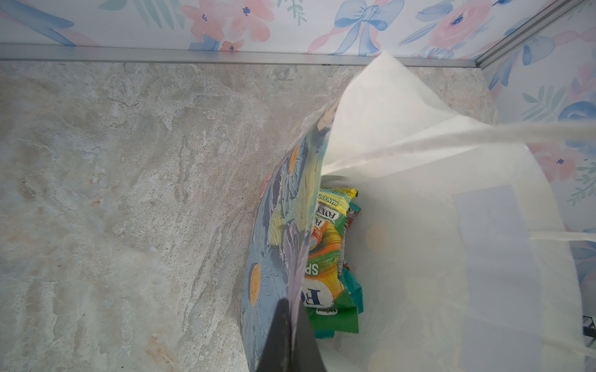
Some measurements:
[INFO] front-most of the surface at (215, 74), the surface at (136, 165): The surface at (136, 165)
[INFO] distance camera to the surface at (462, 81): 58 centimetres
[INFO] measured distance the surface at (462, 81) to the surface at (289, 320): 77 centimetres
